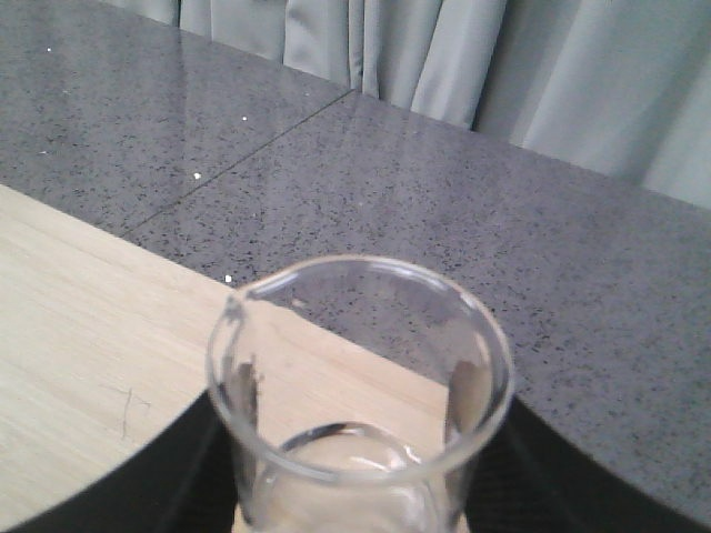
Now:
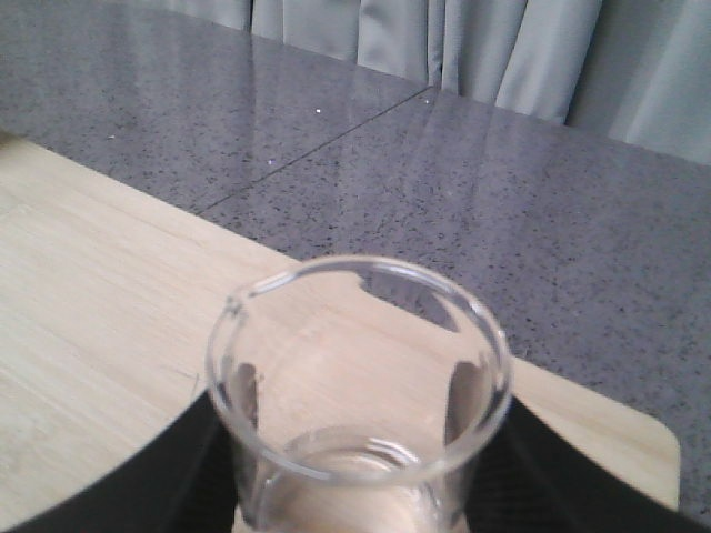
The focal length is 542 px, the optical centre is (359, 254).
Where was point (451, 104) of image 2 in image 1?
[370, 110]
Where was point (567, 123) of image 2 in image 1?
[473, 129]
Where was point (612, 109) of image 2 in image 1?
[512, 116]
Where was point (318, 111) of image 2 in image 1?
[244, 119]
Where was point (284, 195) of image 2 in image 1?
[210, 211]
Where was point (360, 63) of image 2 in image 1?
[286, 64]
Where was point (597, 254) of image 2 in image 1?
[480, 260]
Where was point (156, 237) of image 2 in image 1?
[90, 263]
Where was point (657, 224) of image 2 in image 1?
[535, 230]
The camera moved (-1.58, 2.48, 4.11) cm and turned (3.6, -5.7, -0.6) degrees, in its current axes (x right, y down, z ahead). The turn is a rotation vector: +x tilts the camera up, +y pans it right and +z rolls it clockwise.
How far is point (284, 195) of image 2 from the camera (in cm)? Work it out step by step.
In image 1: (210, 211)
Lens distortion: small
With the camera's turn undone = (210, 211) rotated by (-3.6, 5.7, 0.6) degrees = (267, 244)
Shift in y = 244 - 195 = 49 px
Pixels from centre = 244 - 254 = -10 px
Depth = (focal length × move down - pixels from centre × move ahead) / shift = (542 × 2.48 - (-10) × 4.11) / 49 = (1344.16 - (-41.1)) / 49 = 1385.26 / 49 = 28.3 cm
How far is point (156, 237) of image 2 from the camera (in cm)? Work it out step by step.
In image 1: (90, 263)
Lens distortion: small
With the camera's turn undone = (90, 263) rotated by (-3.6, 5.7, 0.6) degrees = (153, 294)
Shift in y = 294 - 237 = 57 px
Pixels from centre = 294 - 254 = 40 px
Depth = (focal length × move down - pixels from centre × move ahead) / shift = (542 × 2.48 - 40 × 4.11) / 57 = (1344.16 - 164.4) / 57 = 1179.76 / 57 = 20.7 cm
